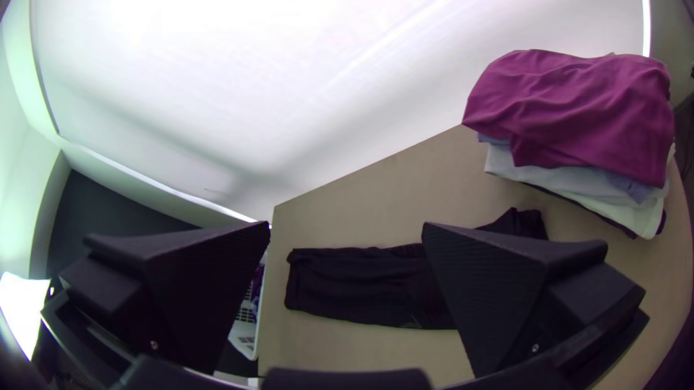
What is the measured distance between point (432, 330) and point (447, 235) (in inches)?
15.94

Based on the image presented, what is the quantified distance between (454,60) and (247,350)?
4.135 feet

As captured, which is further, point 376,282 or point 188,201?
point 188,201

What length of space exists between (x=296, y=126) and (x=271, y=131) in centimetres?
7.8

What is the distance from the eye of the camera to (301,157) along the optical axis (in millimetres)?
758

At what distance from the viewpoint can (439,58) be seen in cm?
43.9

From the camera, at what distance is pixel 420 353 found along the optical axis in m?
0.350

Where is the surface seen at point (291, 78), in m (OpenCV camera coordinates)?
(-0.120, -0.187, 0.502)

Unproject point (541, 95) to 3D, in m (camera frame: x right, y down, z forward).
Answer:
(0.241, -0.087, 0.231)

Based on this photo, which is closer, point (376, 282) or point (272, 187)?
point (376, 282)

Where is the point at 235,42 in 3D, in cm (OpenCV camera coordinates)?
(-22.3, -24.4, 41.4)

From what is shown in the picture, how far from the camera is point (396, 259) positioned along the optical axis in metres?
0.467

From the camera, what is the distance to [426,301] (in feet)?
1.229

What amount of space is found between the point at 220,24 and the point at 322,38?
0.203 m

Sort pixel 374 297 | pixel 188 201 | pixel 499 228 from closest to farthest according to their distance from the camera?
1. pixel 499 228
2. pixel 374 297
3. pixel 188 201

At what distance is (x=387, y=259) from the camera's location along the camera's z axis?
485 mm

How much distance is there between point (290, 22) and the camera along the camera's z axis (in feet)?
1.262

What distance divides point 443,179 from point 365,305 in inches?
12.69

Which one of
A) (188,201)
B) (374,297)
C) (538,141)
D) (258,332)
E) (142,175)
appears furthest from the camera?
(188,201)

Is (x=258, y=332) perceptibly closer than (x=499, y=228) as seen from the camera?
No

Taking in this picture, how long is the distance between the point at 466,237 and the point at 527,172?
308 millimetres

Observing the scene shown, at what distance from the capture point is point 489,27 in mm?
358

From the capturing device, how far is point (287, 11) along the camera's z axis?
0.367m
